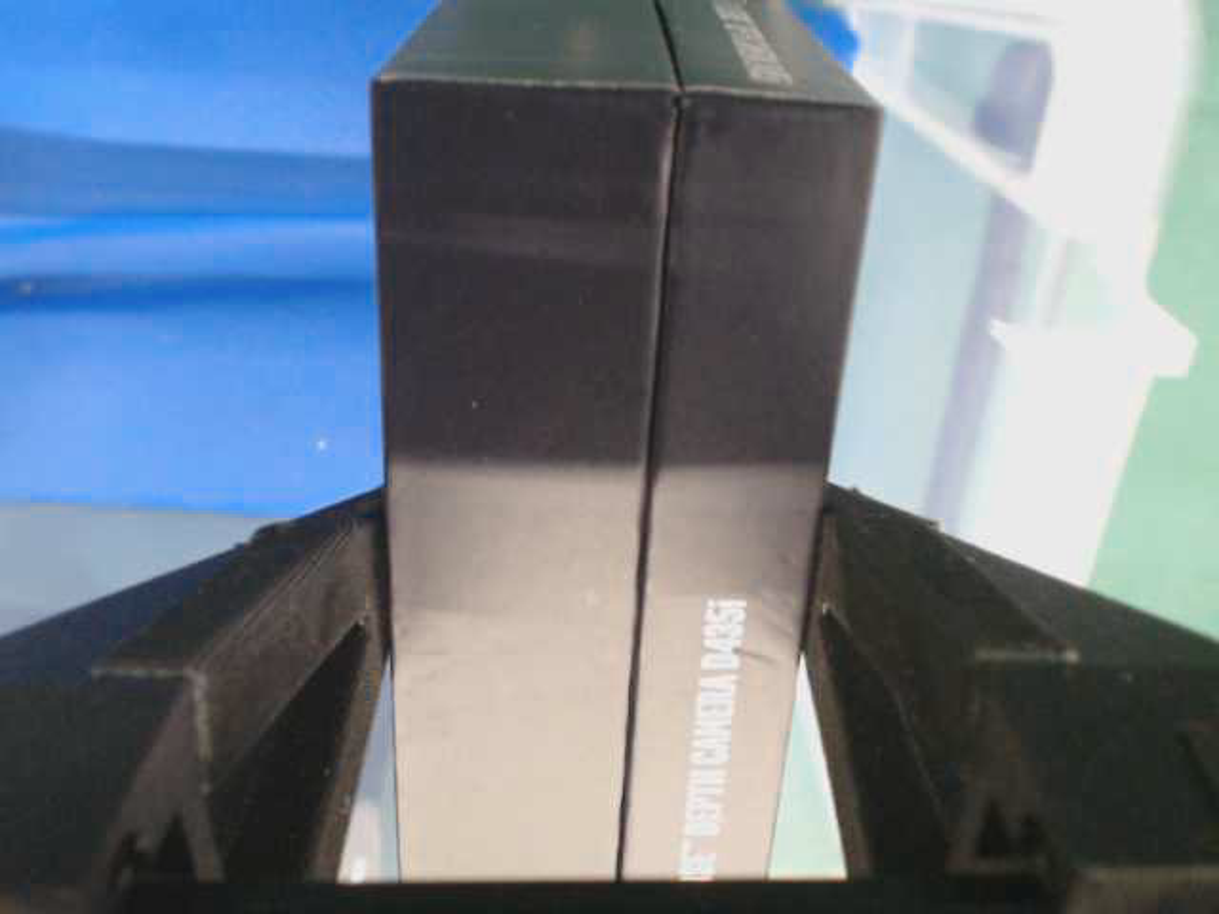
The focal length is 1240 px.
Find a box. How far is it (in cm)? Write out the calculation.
Position in the image: (619, 381)
Edges: (385, 440), (831, 440)
Apparent span = 831 - 385 = 446 px
Real span ≈ 5.0 cm
Distance = focal length * real span / apparent span = 1240 * 5.0 / 446 = 13.9 cm
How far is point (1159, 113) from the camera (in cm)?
17.4
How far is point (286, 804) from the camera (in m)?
0.12
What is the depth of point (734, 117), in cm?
12.1
